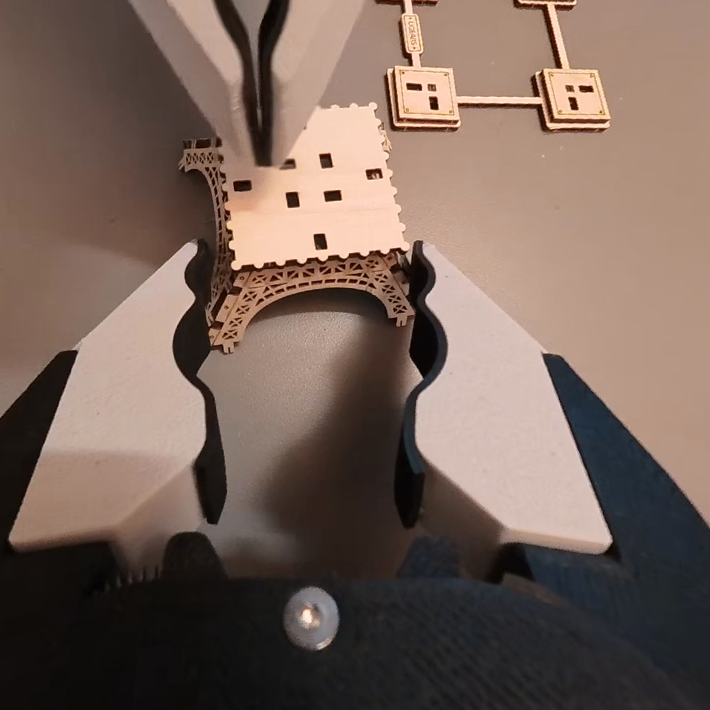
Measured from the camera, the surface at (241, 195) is 4.6 inches away.
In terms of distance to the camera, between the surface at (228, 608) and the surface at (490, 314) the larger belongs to the surface at (490, 314).
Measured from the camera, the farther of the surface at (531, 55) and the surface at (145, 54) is the surface at (531, 55).
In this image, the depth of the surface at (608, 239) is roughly 6.9 inches.
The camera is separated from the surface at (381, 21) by 6.7 inches.
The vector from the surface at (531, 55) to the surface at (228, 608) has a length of 8.3 inches.
